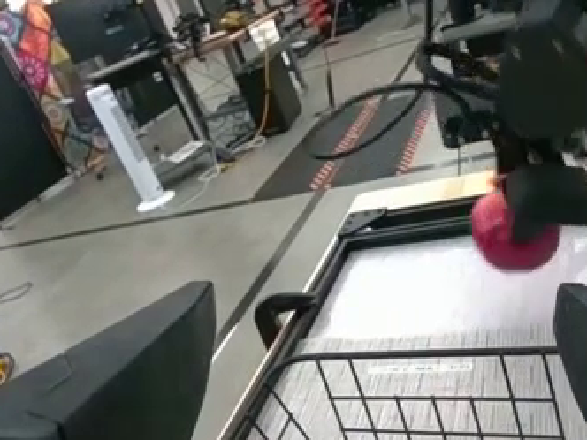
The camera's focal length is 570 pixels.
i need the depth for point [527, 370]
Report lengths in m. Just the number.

0.471

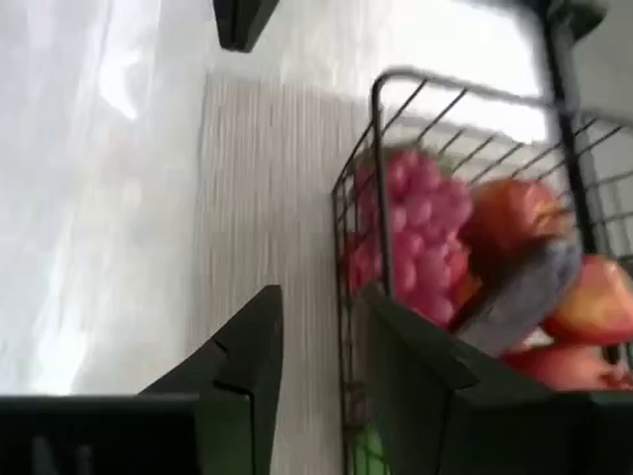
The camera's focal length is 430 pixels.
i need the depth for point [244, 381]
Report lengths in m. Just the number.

0.060

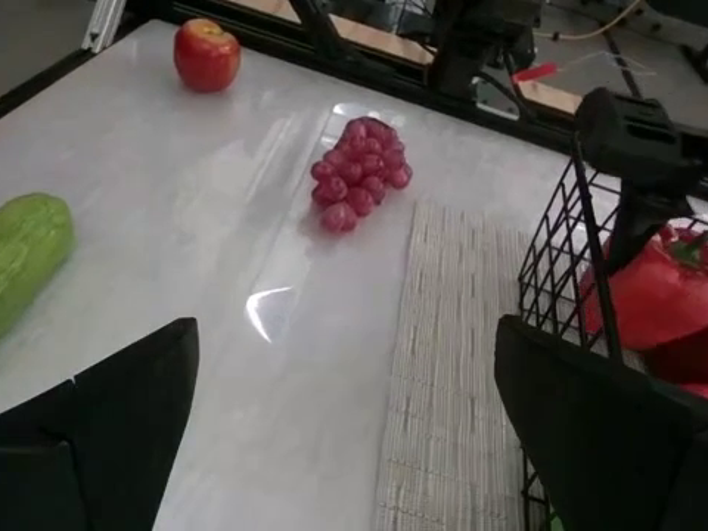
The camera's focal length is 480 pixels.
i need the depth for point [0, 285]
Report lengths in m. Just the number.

0.234

